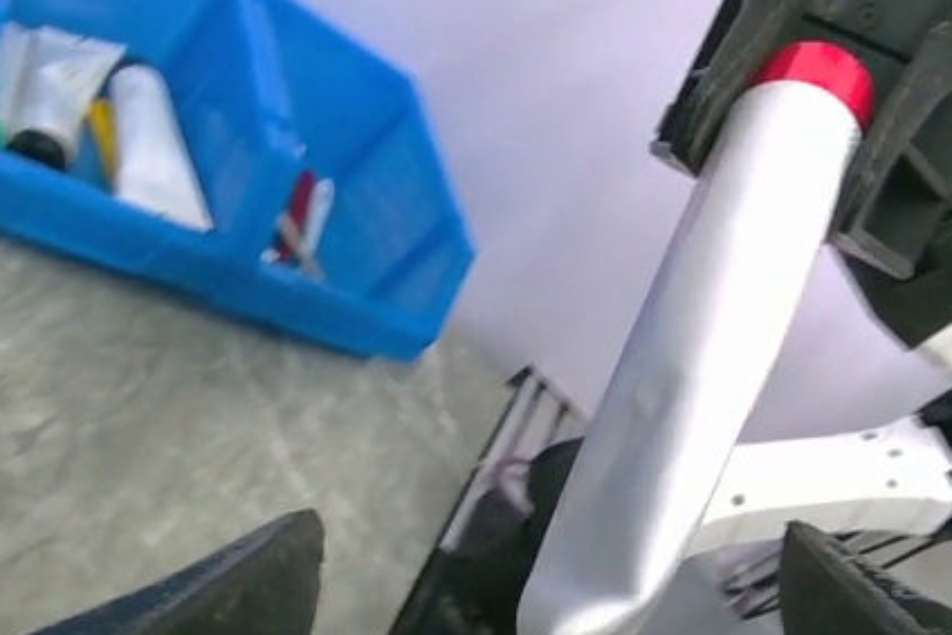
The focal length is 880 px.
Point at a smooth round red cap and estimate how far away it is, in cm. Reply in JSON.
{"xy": [818, 63], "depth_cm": 17.9}
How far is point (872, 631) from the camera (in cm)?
10.1
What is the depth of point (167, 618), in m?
0.097
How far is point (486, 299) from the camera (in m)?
0.790
